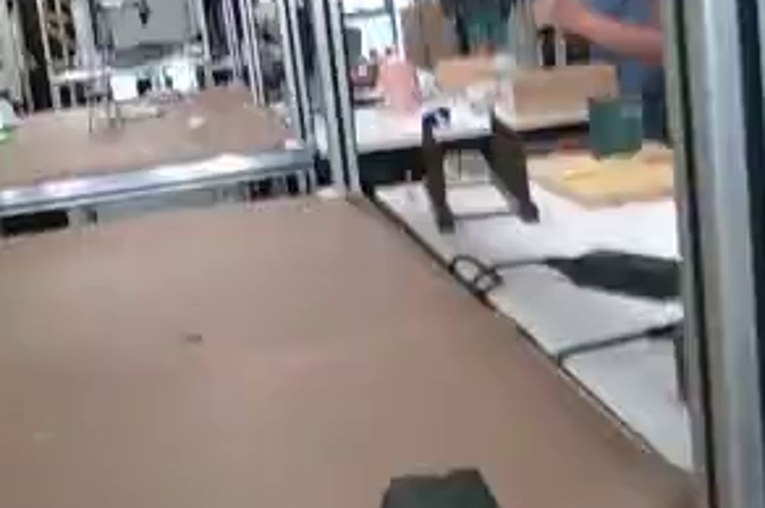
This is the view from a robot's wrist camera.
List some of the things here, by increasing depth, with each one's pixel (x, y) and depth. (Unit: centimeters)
wooden board: [648, 174], 143.5 cm
black metal stand: [504, 150], 148.9 cm
wooden board: [551, 92], 245.6 cm
wooden board: [457, 72], 292.7 cm

